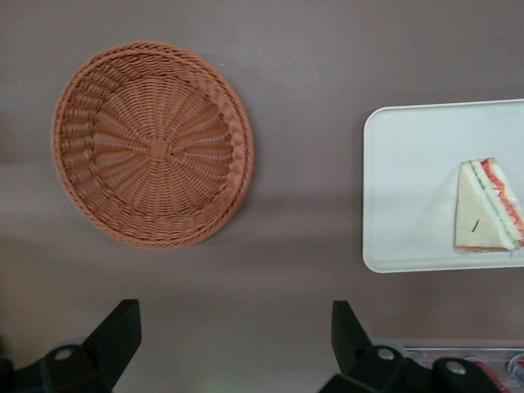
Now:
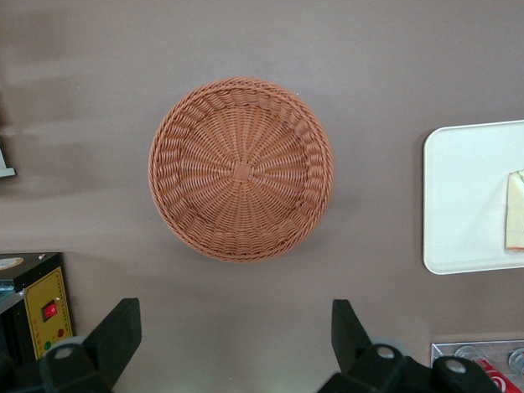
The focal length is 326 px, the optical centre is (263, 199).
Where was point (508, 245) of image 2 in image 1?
[457, 243]
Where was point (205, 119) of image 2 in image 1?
[119, 89]
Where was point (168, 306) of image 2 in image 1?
[88, 293]
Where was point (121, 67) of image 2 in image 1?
[28, 28]
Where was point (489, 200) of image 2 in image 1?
[437, 192]
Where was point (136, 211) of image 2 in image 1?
[51, 189]
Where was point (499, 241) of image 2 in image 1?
[448, 239]
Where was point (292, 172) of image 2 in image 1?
[214, 152]
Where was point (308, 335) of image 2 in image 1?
[238, 332]
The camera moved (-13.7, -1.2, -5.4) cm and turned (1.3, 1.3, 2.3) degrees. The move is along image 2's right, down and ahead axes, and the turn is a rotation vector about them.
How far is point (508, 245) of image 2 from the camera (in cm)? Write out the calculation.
Match in image 1: (457, 243)
Lens distortion: small
Corrected for the turn = (457, 243) rotated by (-1.3, -1.3, -2.3) degrees = (449, 242)
Disparity in x = 449 - 508 = -59 px
Pixels from centre = 449 - 263 = 186 px
Depth = (focal length * move right - pixels from centre * move ahead) / disparity = (326 * (-13.7) - 186 * (-5.4)) / (-59) = (-4466.2 - (-1004.4)) / (-59) = -3461.8 / (-59) = 58.7 cm
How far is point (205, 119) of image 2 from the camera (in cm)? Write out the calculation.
Match in image 1: (119, 89)
Lens distortion: small
Corrected for the turn = (119, 89) rotated by (-1.3, -1.3, -2.3) degrees = (107, 102)
Disparity in x = 107 - 205 = -98 px
Pixels from centre = 107 - 263 = -156 px
Depth = (focal length * move right - pixels from centre * move ahead) / disparity = (326 * (-13.7) - (-156) * (-5.4)) / (-98) = (-4466.2 - 842.4) / (-98) = -5308.6 / (-98) = 54.2 cm
